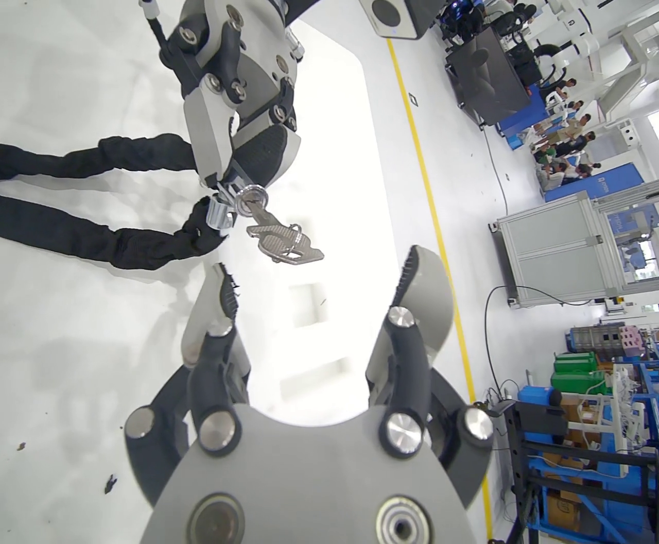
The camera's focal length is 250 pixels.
- Point (466, 38) further away than the key at (280, 239)?
(A) No
(B) Yes
- (B)
- What's the straight distance from the key at (280, 239) over to the lock at (247, 199)?
(A) 0.08 metres
(B) 0.05 metres
(C) 0.03 metres
(D) 0.13 metres
- (C)
- I want the one farther from the camera, the lock at (247, 199) or point (560, 411).
(A) the lock at (247, 199)
(B) point (560, 411)
- (B)
